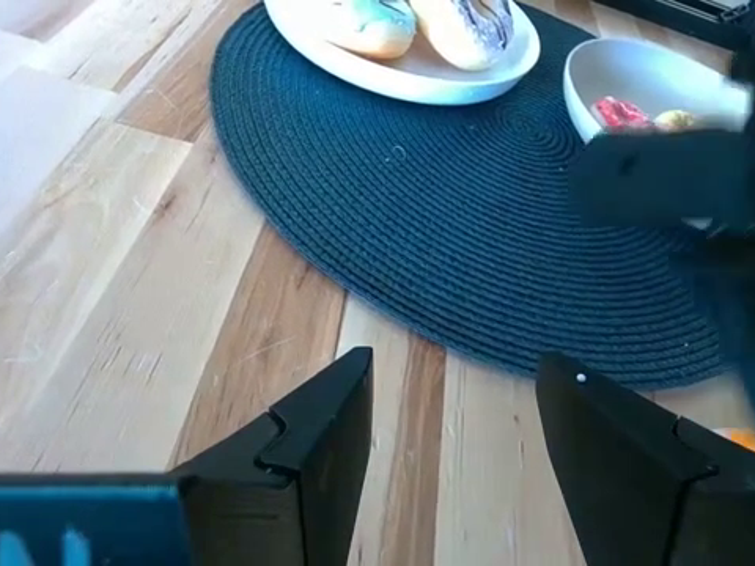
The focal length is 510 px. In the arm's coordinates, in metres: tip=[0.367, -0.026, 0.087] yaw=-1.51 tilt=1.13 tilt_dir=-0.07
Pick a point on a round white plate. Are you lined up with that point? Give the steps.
Round white plate: at (419, 79)
Going straight down, the gripper lands at: (384, 512)
Error right in the image ~ -0.001 m
Error up in the image ~ 0.226 m
Image right, in the arm's axes = (cos(yaw), sin(yaw)) = (cos(-1.51), sin(-1.51)) = (0.061, -0.998)
Image up, in the arm's axes = (-sin(yaw), cos(yaw)) = (0.998, 0.061)
Move = error right * image right + error up * image up = -0.001 * (0.061, -0.998) + 0.226 * (0.998, 0.061) = (0.225, 0.015) m
New position = tip + move = (0.367, -0.026) + (0.225, 0.015) = (0.592, -0.011) m
Distance to move = sqrt(0.225**2 + 0.015**2) = 0.225 m
Lined up (within 0.02 m)? 0.225 >= 0.02, so no
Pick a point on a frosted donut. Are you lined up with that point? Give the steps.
Frosted donut: at (467, 25)
Going straight down, the gripper lands at: (384, 512)
Error right in the image ~ 0.026 m
Error up in the image ~ 0.285 m
Image right, in the arm's axes = (cos(yaw), sin(yaw)) = (cos(-1.51), sin(-1.51)) = (0.061, -0.998)
Image up, in the arm's axes = (-sin(yaw), cos(yaw)) = (0.998, 0.061)
Move = error right * image right + error up * image up = 0.026 * (0.061, -0.998) + 0.285 * (0.998, 0.061) = (0.286, -0.009) m
New position = tip + move = (0.367, -0.026) + (0.286, -0.009) = (0.653, -0.035) m
Distance to move = sqrt(0.286**2 + (-0.009)**2) = 0.286 m
Lined up (within 0.02 m)? 0.286 >= 0.02, so no
